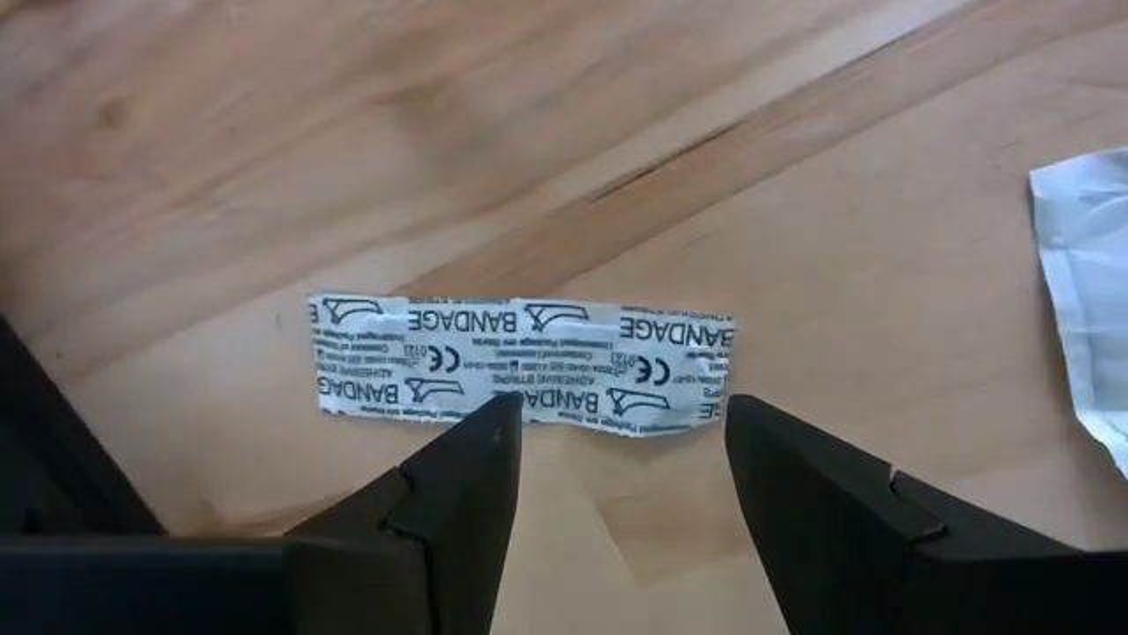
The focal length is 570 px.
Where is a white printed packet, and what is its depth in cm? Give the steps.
Location: (617, 369)
Endpoints: (314, 347), (727, 378)
Apparent size = √((727 − 314)² + (378 − 347)²) = 414 px
Actual size ≈ 8.9 cm
Distance from the camera = focal length × actual size / apparent size = 570 × 8.9 / 414 = 12.3 cm
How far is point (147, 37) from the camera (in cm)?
10.9
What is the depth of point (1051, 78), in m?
0.10
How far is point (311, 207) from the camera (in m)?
0.12
